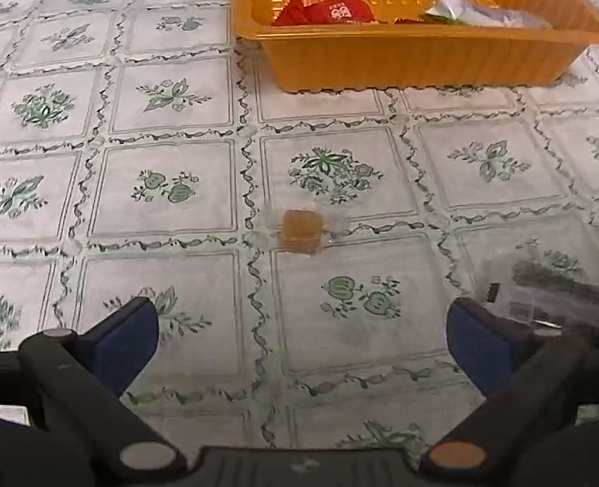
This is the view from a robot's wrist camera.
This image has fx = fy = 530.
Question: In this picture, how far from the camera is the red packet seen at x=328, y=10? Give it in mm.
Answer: about 379 mm

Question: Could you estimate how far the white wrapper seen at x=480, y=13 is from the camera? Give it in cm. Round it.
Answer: about 38 cm

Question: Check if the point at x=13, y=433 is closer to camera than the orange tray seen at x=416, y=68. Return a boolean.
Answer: true

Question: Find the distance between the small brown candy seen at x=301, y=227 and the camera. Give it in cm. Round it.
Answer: about 28 cm

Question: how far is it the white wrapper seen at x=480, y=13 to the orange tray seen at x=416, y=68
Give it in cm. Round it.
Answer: about 11 cm

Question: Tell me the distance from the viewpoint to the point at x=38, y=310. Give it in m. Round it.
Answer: about 0.25 m

